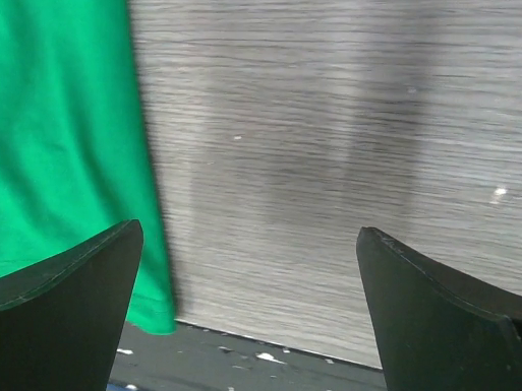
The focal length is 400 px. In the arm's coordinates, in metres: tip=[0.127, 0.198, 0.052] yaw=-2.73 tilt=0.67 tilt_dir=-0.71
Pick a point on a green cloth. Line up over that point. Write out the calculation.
Green cloth: at (40, 158)
Going straight down, the gripper lands at: (276, 205)
Offset right in the image ≈ -0.127 m
Offset up in the image ≈ 0.014 m
Image right, in the arm's axes = (cos(yaw), sin(yaw)) = (cos(-2.73), sin(-2.73)) = (-0.916, -0.400)
Image up, in the arm's axes = (-sin(yaw), cos(yaw)) = (0.400, -0.916)
Move = offset right * image right + offset up * image up = -0.127 * (-0.916, -0.400) + 0.014 * (0.400, -0.916) = (0.122, 0.038) m
Goal = tip + move = (0.127, 0.198) + (0.122, 0.038) = (0.249, 0.236) m
Length of the move = sqrt(0.122^2 + 0.038^2) = 0.128 m
Lined up to begin with (within 0.02 m)? 0.128 >= 0.02, so no
